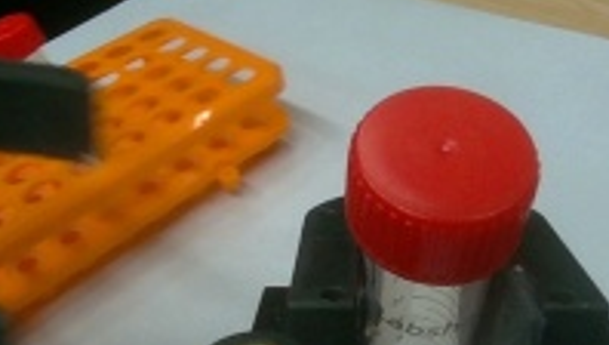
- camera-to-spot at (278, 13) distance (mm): 514
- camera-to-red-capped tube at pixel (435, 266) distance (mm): 77
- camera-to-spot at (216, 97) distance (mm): 351
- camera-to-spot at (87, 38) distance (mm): 539
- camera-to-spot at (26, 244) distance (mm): 291
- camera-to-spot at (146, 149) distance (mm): 321
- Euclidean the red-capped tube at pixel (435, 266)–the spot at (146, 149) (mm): 260
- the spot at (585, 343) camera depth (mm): 71
